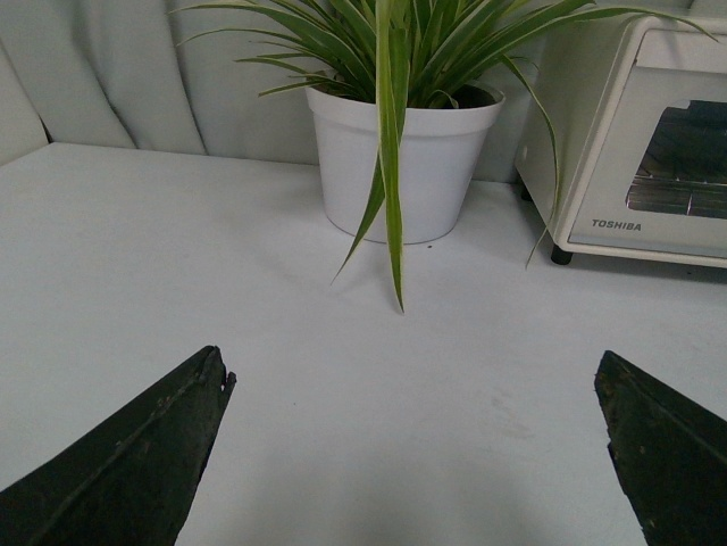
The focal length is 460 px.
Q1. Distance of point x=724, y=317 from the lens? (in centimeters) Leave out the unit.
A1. 36.5

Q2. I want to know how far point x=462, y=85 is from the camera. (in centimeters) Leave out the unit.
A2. 42.9

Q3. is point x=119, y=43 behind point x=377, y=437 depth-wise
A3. Yes.

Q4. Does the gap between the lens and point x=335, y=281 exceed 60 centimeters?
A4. No.

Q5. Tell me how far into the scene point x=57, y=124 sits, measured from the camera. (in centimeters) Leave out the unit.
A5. 58.3

